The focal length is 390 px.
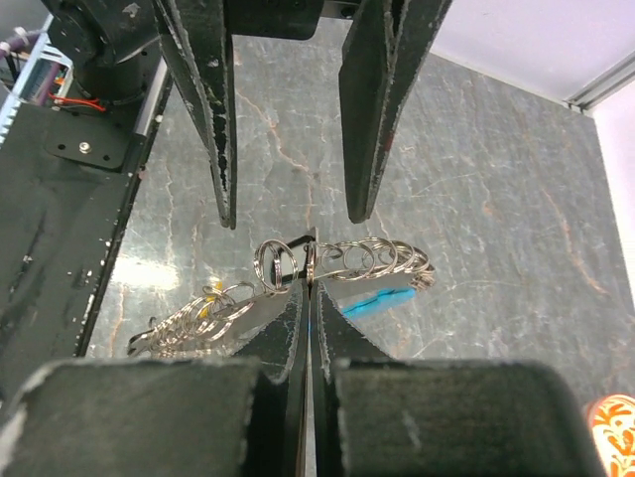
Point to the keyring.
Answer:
(342, 260)

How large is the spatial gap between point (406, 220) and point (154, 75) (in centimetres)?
33.9

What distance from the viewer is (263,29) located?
0.153m

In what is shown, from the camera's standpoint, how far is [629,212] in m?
0.629

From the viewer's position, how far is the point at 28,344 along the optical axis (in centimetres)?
31.4

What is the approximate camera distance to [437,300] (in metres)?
0.460

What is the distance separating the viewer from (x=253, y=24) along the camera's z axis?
15.0cm

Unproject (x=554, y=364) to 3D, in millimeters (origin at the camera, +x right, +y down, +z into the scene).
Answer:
(302, 158, 486)

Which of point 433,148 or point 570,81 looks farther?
point 570,81

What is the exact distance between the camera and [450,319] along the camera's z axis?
458mm

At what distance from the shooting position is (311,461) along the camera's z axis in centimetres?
9.4

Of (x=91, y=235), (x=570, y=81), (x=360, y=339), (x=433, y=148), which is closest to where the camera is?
(x=360, y=339)

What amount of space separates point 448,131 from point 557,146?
0.220 m

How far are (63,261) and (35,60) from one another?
0.223 meters

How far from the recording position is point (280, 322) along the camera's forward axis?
0.105m

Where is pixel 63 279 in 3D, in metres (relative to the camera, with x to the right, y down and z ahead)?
(-0.221, 0.035, 0.338)

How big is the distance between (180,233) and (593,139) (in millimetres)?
716

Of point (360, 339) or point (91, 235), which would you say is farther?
point (91, 235)
